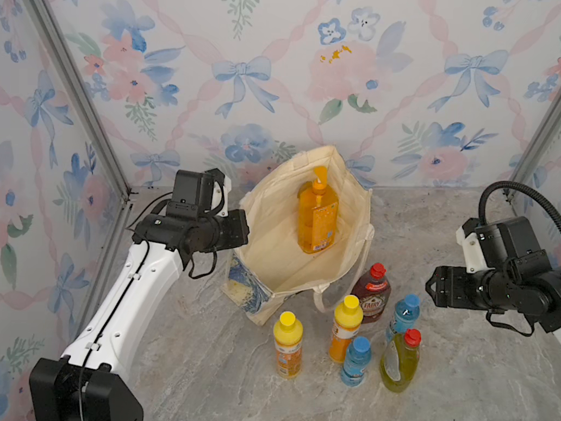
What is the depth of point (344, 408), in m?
0.841
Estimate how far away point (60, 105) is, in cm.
96.1
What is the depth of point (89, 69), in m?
0.967
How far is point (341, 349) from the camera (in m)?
0.848
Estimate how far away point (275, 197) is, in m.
0.931
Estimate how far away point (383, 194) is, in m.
1.236
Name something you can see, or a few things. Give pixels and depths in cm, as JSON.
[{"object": "dark red soap bottle", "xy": [372, 290], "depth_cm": 85.5}, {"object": "green soap bottle red cap", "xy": [398, 363], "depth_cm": 78.4}]
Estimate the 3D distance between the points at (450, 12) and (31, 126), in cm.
92.2
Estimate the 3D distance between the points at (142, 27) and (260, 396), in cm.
84.8
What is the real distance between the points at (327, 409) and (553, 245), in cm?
74.7
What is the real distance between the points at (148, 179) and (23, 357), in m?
0.602
